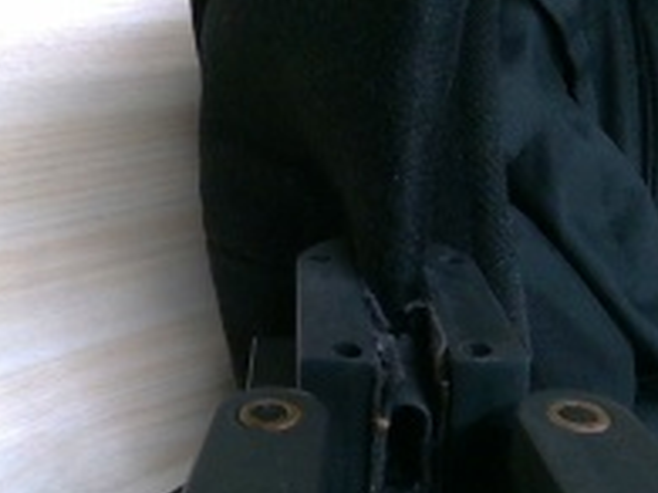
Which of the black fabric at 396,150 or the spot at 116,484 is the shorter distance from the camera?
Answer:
The black fabric at 396,150 is nearer.
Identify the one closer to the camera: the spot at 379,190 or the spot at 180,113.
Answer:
I'd say the spot at 379,190.
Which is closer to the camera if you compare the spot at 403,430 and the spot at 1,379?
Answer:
That would be the spot at 403,430.
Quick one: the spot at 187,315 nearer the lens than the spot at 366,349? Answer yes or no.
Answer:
no
